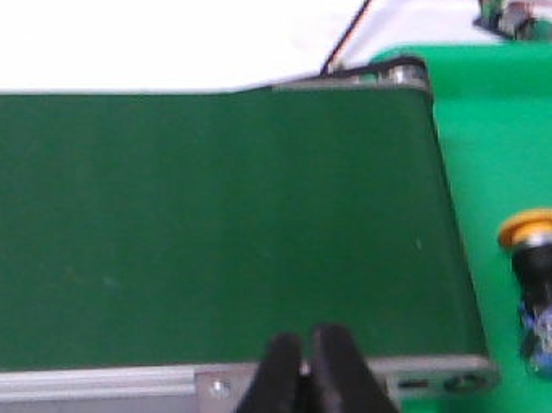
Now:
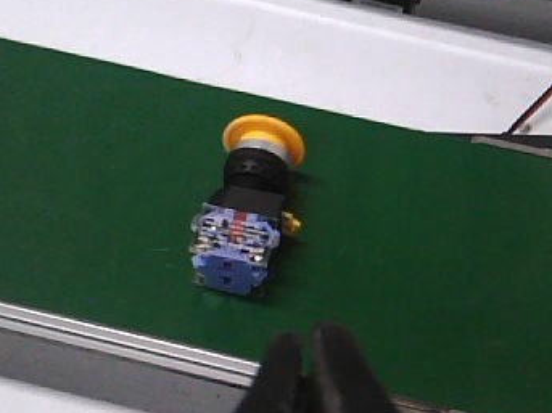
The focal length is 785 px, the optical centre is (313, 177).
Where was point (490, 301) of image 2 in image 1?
[319, 244]
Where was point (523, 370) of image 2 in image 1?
[364, 303]
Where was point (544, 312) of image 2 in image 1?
[375, 241]
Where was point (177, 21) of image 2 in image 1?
out of view
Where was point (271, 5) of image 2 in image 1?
[53, 0]
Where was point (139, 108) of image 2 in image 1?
out of view
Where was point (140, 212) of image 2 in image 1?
out of view
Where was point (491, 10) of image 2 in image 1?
out of view
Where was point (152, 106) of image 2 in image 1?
out of view
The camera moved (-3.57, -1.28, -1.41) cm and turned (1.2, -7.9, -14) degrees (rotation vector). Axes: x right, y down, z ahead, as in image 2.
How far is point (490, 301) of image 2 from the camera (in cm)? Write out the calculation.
Same point in image 1: (319, 244)
Lens distortion: small
With the camera's turn undone = (319, 244) rotated by (-1.2, 7.9, 14) degrees = (408, 274)
Disparity in x = 408 − 490 = -82 px
Pixels from centre = 408 − 313 = 95 px
Depth = (focal length × move right − pixels from centre × move ahead) / disparity = (785 × (-3.57) − 95 × (-1.41)) / (-82) = (-2802.45 − (-133.95)) / (-82) = -2668.5 / (-82) = 32.5 cm
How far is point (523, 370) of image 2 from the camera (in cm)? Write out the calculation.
Same point in image 1: (364, 303)
Lens distortion: small
With the camera's turn undone = (364, 303) rotated by (-1.2, 7.9, 14) degrees = (439, 344)
Disparity in x = 439 − 523 = -84 px
Pixels from centre = 439 − 313 = 126 px
Depth = (focal length × move right − pixels from centre × move ahead) / disparity = (785 × (-3.57) − 126 × (-1.41)) / (-84) = (-2802.45 − (-177.66)) / (-84) = -2624.79 / (-84) = 31.2 cm
